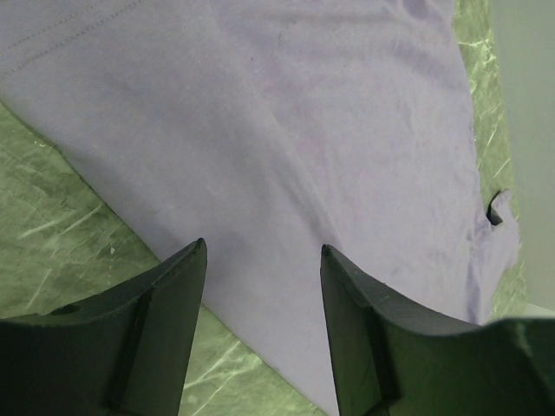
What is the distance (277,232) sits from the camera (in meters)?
0.241

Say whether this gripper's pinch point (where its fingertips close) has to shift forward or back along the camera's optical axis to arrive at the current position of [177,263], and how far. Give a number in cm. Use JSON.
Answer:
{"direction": "back", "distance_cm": 3.7}

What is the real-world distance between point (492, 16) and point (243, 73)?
358 millimetres

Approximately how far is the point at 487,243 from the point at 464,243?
3.39 inches

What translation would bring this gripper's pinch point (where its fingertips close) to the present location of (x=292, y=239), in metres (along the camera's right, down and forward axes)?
(0.018, 0.004, 0.102)

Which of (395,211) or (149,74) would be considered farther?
(395,211)

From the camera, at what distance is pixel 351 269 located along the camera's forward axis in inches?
4.39

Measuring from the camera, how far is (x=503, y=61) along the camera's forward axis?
0.420 m

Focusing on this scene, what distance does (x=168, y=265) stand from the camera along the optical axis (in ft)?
0.362

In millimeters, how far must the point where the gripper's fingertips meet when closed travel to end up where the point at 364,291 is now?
65

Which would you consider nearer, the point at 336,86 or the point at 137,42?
the point at 137,42

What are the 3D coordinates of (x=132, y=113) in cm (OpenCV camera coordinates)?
(-7.0, -4.7, 16.4)

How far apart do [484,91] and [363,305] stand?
44.2 cm

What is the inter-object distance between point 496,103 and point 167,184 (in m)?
0.457

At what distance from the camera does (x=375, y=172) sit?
0.302 m

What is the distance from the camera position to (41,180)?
0.147 meters

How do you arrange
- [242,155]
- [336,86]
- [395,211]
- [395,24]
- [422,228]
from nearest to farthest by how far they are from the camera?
[242,155]
[336,86]
[395,24]
[395,211]
[422,228]

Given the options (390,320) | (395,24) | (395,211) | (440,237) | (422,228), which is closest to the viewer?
(390,320)

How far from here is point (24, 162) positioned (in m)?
0.142

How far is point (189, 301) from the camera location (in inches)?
4.77

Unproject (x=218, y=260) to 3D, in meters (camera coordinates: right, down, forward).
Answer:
(-0.036, 0.032, 0.213)

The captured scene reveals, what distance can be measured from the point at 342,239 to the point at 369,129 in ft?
0.314

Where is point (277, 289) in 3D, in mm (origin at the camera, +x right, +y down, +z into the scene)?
(1, 59, 253)

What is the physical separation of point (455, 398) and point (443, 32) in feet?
1.222

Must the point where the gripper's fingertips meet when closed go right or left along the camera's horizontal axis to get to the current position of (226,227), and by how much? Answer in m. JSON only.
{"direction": "left", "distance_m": 0.025}

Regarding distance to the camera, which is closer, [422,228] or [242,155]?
[242,155]

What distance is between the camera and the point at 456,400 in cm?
4.4
